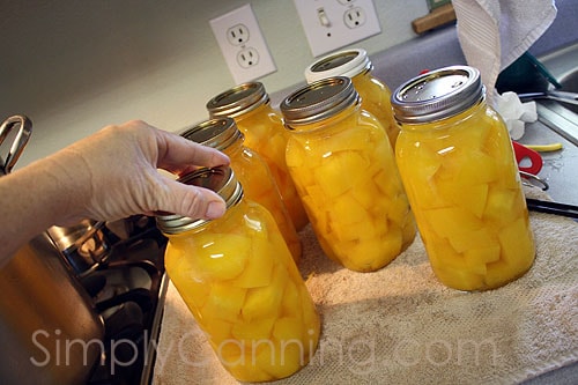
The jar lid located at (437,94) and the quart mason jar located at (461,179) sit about 7.2 centimetres from each other.
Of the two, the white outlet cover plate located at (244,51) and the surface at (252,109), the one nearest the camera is the surface at (252,109).
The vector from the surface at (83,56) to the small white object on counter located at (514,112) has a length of 57.8 centimetres.
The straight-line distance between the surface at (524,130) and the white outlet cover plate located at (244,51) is 39.2 centimetres.
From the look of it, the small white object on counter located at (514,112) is 75.7 centimetres from the camera.
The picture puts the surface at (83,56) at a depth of 93.6 centimetres.
